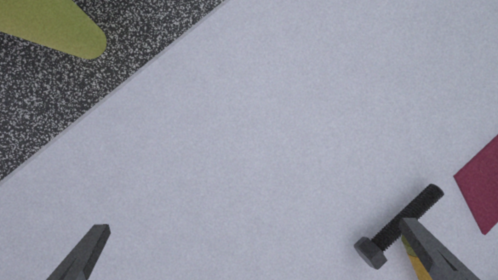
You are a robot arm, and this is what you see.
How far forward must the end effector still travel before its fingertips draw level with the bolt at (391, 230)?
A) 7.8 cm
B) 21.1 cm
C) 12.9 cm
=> A
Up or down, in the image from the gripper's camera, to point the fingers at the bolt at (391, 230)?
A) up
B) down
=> B
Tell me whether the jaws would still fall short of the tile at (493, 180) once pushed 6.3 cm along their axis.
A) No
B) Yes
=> B
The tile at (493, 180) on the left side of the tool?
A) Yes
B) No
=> B
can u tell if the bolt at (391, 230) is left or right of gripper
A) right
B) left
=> A
